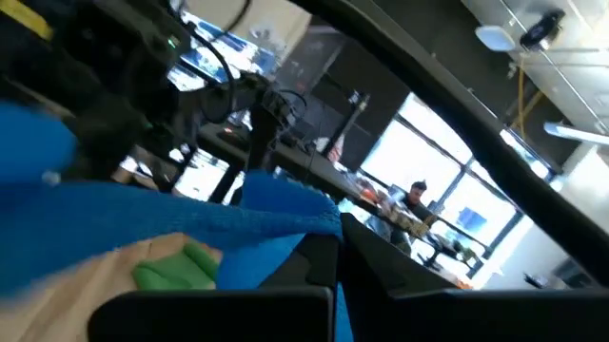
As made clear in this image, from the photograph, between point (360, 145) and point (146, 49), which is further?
point (360, 145)

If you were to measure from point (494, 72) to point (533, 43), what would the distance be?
0.723m

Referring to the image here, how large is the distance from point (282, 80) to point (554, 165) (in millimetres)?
4373

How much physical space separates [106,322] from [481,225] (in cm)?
485.0

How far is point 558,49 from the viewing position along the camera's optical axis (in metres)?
3.223

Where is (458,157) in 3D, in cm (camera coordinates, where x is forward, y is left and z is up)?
(395.9, -191.2, 19.8)

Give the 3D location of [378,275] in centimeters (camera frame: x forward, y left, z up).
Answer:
(6.3, -1.4, -2.1)

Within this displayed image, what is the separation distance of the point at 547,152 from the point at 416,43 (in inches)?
91.10

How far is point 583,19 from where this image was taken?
279.5 centimetres

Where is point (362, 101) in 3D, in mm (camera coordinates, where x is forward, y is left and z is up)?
(1530, -258, 356)

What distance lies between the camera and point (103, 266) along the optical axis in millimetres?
490

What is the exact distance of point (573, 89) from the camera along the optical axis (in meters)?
3.523

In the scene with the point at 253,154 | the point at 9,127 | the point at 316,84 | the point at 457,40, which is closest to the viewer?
the point at 9,127

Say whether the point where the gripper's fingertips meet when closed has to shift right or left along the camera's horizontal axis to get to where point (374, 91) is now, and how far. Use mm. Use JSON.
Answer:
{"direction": "right", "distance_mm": 732}

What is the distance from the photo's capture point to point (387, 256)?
0.072 m

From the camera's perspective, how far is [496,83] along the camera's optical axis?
3772mm

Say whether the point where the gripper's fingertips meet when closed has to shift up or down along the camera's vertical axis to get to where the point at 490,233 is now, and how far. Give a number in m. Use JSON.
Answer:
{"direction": "down", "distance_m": 0.824}

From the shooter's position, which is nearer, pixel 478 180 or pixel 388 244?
pixel 388 244

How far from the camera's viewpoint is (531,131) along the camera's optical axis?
3934mm

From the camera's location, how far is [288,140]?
121.9 cm

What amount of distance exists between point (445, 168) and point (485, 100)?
3.185 ft

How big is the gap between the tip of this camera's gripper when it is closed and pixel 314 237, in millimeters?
28

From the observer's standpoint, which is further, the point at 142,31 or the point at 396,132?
the point at 396,132

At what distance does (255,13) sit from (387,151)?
2.175 meters

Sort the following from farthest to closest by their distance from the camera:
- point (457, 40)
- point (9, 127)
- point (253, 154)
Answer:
point (457, 40) > point (253, 154) > point (9, 127)

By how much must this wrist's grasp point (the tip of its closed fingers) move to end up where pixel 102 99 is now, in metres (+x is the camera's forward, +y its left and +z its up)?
(0.100, 0.154, 0.069)

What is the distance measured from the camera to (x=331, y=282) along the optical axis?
0.202ft
